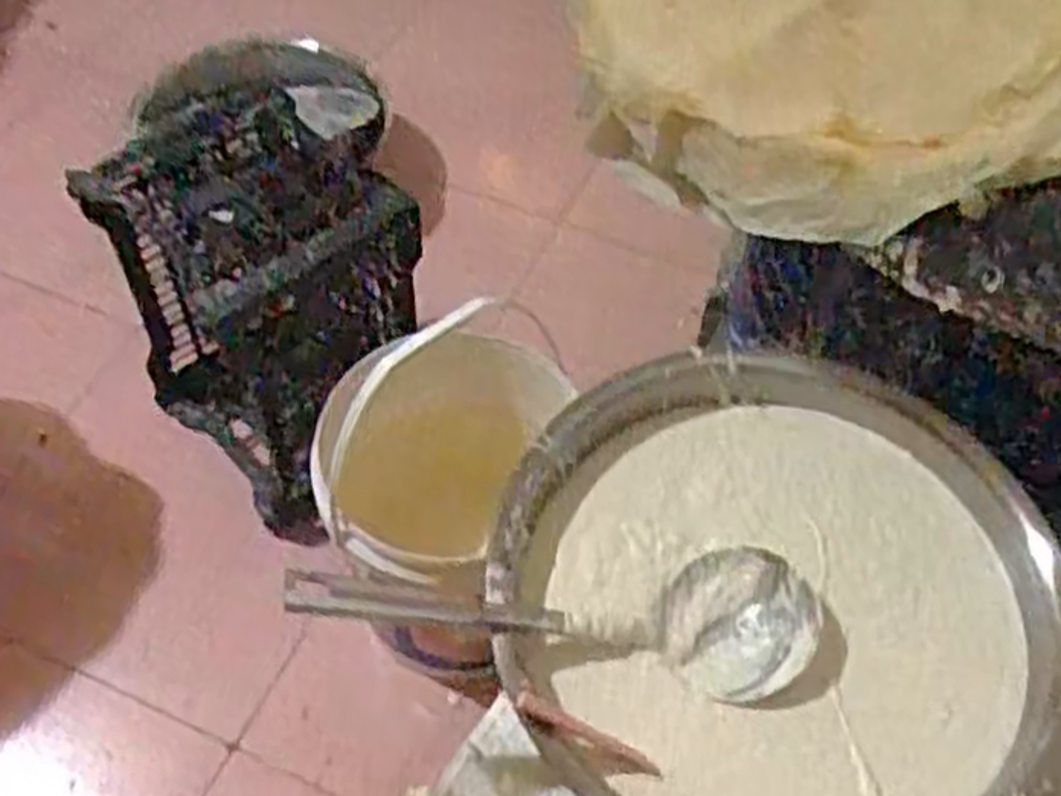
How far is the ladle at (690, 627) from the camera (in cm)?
75.7
